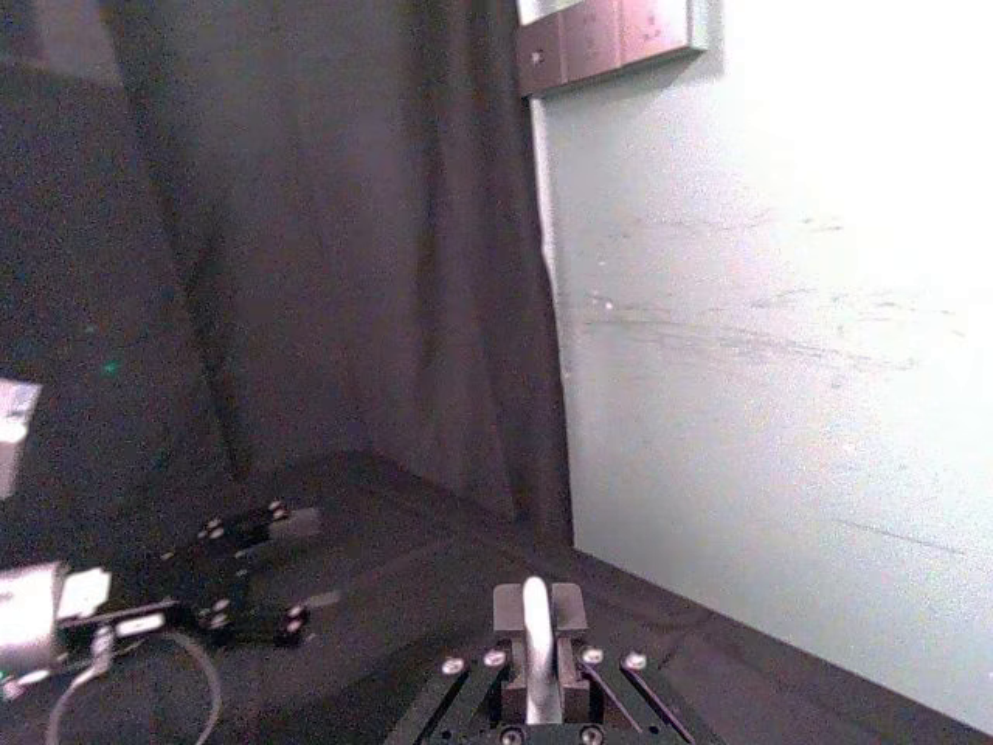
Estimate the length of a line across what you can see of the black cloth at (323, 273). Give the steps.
Physical span ≈ 47.9 cm
Edges: (184, 291), (538, 246)
Apparent span = √((538 - 184)² + (291 - 246)²) = 357 px
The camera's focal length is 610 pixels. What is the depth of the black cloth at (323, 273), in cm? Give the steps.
Distance = focal length × physical span / apparent span = 610 × 47.9 / 357 = 81.8 cm
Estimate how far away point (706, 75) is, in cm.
68.7
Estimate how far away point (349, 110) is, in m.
0.797
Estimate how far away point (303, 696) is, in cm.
43.4
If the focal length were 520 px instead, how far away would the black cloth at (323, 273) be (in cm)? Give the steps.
Distance = focal length × physical span / apparent span = 520 × 47.9 / 357 = 69.8 cm
